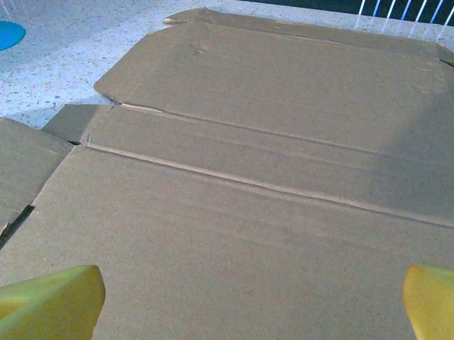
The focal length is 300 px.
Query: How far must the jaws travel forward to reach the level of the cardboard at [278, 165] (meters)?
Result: 0.129 meters or so.
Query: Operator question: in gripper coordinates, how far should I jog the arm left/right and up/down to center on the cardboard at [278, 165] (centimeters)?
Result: Move the gripper 2.0 centimeters right and 2.2 centimeters down.
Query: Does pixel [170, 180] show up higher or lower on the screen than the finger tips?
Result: Pixel [170, 180] is higher in the shot.
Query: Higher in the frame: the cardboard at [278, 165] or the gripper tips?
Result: In the frame, the cardboard at [278, 165] appears higher than the gripper tips.
